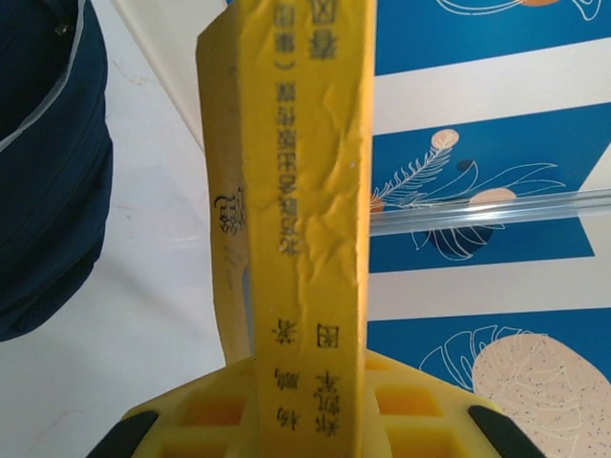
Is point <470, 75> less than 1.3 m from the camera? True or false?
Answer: true
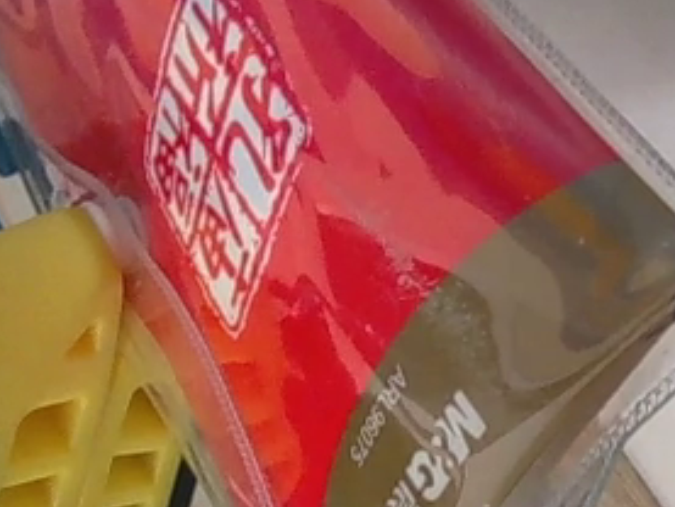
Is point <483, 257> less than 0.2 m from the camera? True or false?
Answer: true
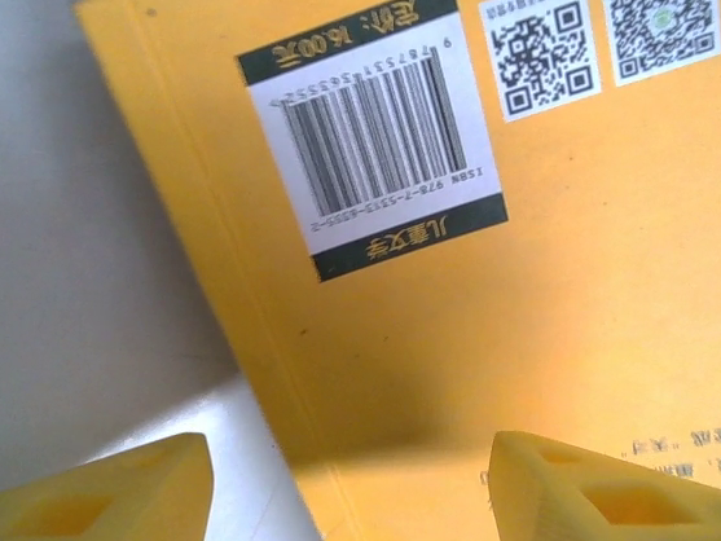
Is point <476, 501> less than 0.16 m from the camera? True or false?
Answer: true
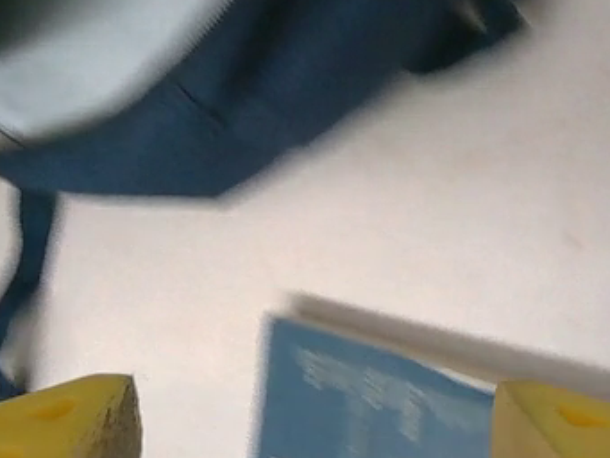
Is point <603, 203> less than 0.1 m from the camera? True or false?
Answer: false
